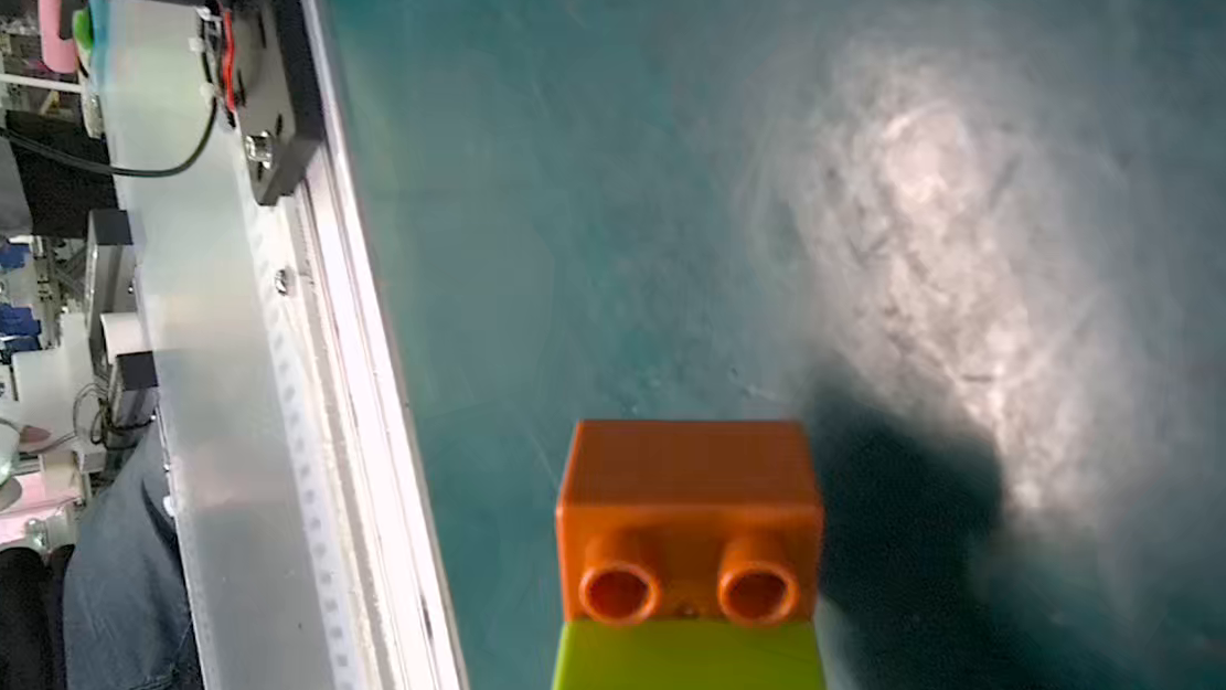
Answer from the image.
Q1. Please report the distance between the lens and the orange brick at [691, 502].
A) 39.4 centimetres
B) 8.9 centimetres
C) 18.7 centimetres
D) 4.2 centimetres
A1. B

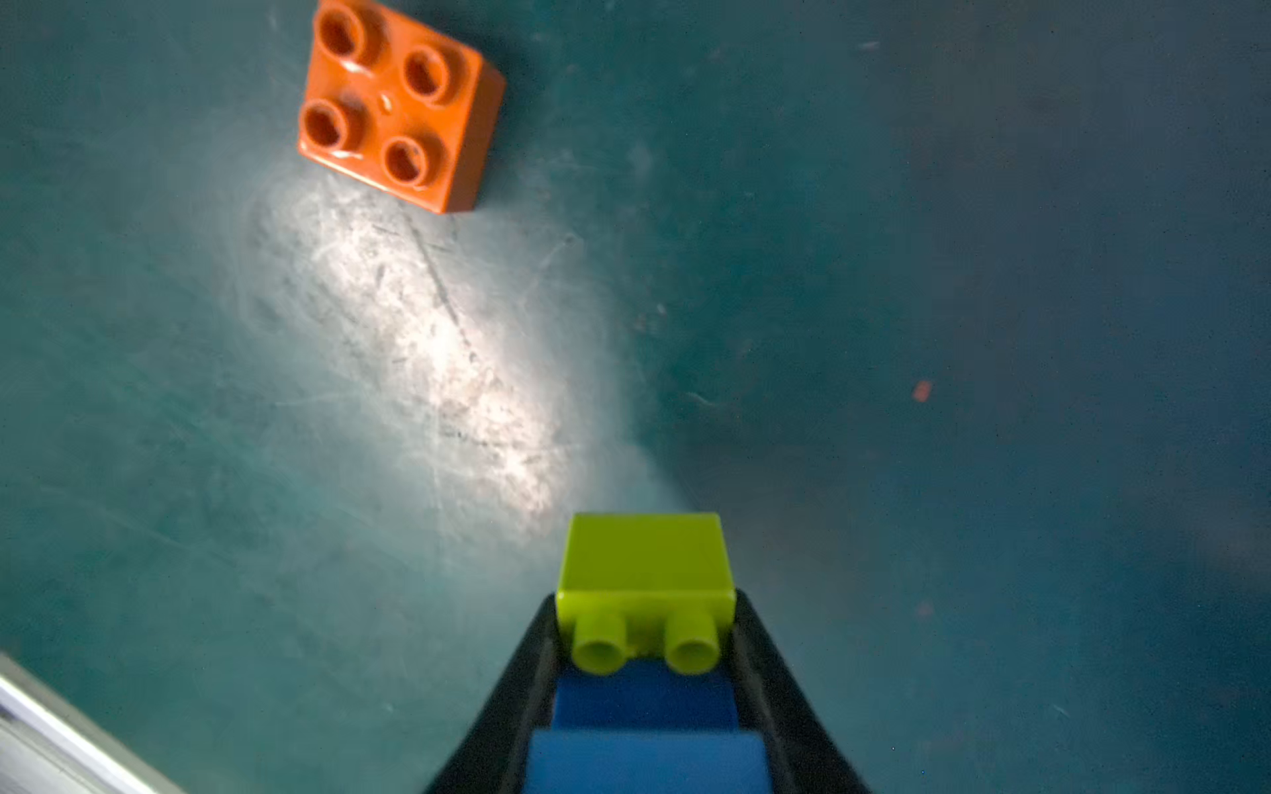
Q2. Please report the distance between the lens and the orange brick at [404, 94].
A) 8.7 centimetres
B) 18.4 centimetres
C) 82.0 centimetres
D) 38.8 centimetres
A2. A

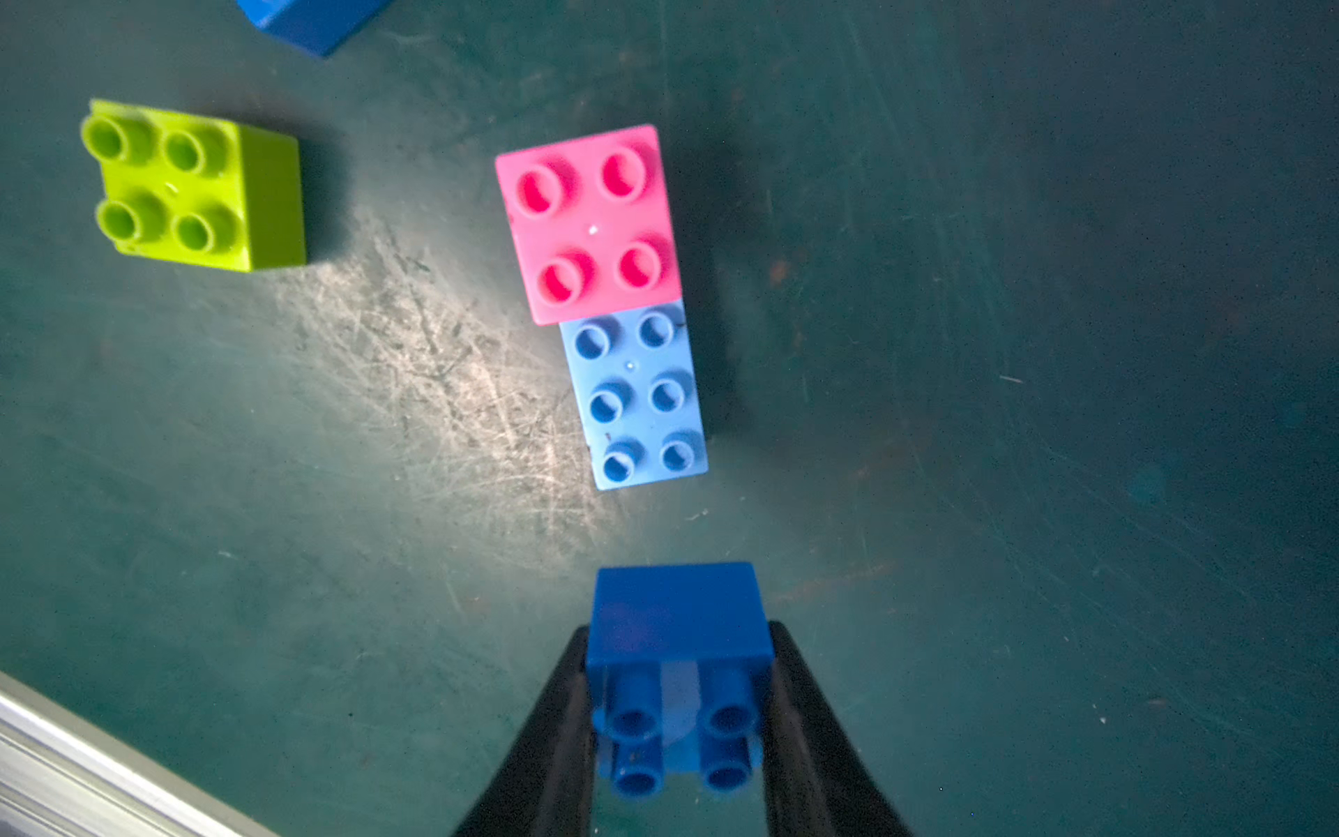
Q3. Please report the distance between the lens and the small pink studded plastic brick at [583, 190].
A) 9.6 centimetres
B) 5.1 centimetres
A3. A

